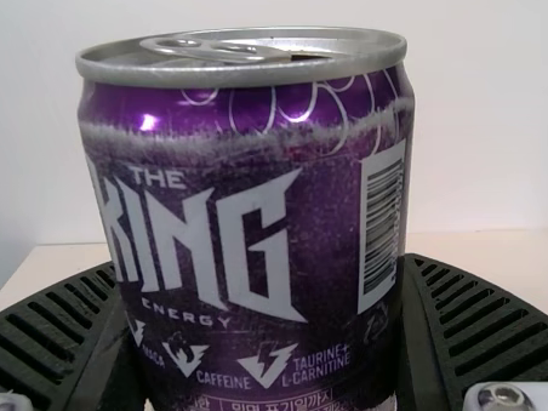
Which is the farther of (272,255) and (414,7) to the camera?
(414,7)

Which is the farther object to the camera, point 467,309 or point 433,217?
point 433,217

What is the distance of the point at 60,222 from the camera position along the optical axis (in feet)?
1.156

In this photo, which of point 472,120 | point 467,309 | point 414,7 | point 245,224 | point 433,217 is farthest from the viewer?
point 433,217

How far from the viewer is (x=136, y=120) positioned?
0.067 metres

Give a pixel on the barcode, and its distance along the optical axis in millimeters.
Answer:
[382,226], 80 millimeters

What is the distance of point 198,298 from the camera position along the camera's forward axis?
7.6 cm

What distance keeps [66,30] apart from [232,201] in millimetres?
275

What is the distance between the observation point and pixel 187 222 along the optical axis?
70 millimetres

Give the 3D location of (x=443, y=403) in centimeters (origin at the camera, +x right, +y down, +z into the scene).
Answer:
(2.7, 3.2, 7.3)

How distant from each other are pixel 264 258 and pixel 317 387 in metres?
0.029

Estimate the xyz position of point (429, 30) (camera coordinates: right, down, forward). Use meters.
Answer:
(0.097, -0.108, 0.291)

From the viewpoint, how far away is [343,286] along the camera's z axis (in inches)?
3.07

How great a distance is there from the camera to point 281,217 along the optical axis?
0.227 ft

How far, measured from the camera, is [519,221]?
1.154ft

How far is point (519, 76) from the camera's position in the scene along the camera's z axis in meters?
0.303

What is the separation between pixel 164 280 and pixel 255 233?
1.8 centimetres

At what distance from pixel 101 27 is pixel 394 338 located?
0.270 m
